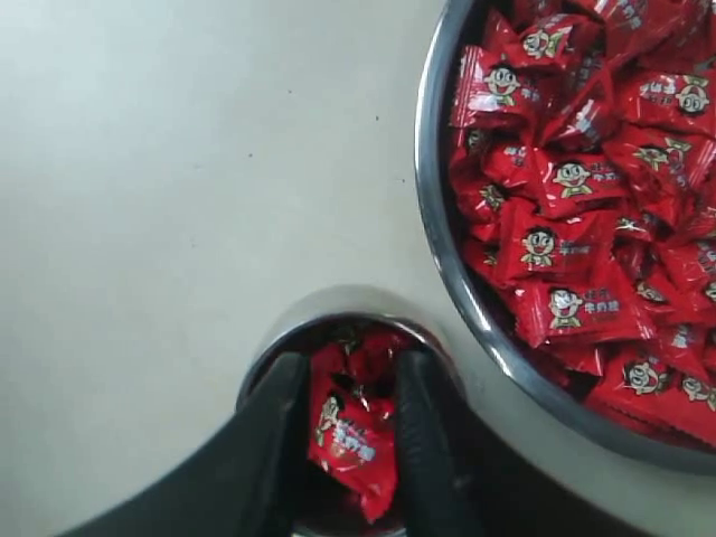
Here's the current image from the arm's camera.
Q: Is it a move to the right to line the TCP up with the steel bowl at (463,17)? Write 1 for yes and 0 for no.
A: 1
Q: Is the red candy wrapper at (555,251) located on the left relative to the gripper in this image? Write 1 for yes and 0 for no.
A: 0
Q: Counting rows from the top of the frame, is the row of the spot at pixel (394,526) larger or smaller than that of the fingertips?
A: Larger.
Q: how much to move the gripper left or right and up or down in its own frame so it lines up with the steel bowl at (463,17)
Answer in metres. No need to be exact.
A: Right: 0.04m, up: 0.08m.
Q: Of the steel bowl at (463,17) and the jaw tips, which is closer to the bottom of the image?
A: The jaw tips.
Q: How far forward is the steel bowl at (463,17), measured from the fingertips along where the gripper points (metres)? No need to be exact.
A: Approximately 0.11m.
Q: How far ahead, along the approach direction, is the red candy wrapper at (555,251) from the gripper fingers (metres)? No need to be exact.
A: Approximately 0.08m.
